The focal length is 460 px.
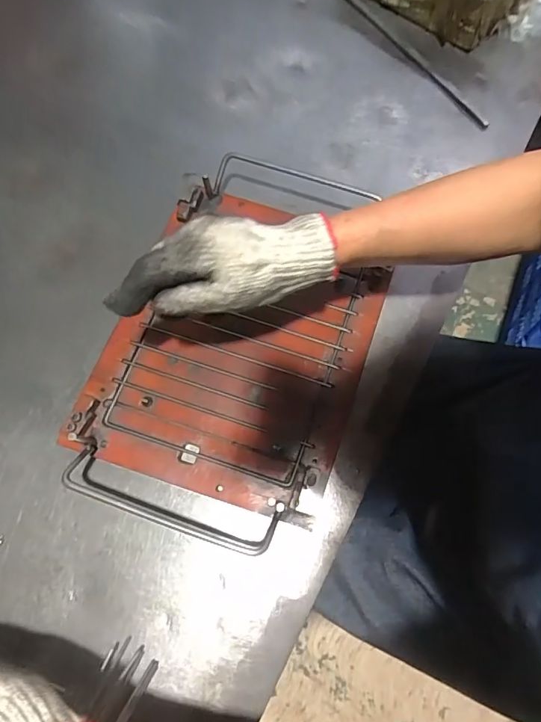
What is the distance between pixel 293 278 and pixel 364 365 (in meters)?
0.140

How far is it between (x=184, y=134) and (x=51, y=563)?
0.486m

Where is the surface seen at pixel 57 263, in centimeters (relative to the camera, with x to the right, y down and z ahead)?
(-22.5, -10.4, 52.2)

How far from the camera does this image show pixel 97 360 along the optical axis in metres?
0.460

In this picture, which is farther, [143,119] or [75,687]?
[143,119]

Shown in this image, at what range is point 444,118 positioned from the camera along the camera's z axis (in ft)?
1.785

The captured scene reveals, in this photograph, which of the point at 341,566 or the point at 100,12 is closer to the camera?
the point at 341,566

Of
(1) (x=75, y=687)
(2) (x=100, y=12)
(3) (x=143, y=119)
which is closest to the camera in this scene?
(1) (x=75, y=687)

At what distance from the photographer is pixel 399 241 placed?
352mm

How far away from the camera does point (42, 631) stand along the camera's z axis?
0.396m

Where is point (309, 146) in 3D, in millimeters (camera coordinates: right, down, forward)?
(49, -250, 541)

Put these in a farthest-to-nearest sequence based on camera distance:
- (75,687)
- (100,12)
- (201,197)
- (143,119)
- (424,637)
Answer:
(100,12) → (143,119) → (201,197) → (424,637) → (75,687)

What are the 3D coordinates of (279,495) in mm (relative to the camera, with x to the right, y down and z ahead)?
(10, 121, 405)

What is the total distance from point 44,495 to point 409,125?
1.851 ft

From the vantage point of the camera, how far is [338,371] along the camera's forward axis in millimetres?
438

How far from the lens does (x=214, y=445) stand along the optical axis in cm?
42.5

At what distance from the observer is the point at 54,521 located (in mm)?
430

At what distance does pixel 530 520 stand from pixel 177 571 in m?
0.290

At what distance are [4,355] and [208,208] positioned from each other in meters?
0.252

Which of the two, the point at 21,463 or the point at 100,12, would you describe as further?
the point at 100,12

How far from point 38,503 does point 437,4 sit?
0.718m

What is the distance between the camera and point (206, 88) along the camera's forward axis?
56.1 cm

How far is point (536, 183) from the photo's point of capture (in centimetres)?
32.3
